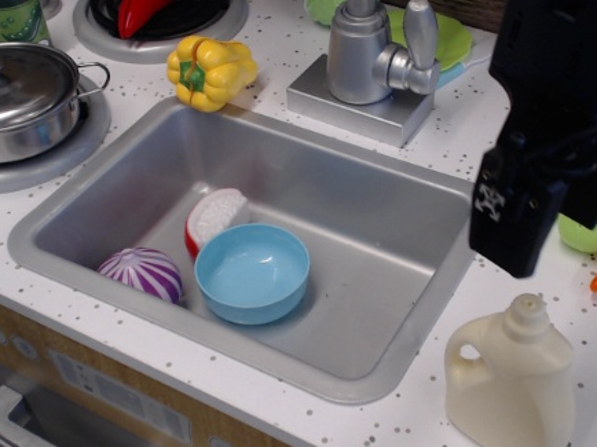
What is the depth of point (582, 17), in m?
0.27
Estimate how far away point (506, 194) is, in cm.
27.3
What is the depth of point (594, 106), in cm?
27.7
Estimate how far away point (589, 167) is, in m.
0.34
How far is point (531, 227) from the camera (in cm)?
28.4
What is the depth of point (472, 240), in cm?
31.2
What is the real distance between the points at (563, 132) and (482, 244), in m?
0.06
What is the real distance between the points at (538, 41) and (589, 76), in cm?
2.1
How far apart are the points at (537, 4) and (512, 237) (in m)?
0.08
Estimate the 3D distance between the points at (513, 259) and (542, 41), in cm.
7.9
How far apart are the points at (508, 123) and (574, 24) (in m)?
0.04
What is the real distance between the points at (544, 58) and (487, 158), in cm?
3.9
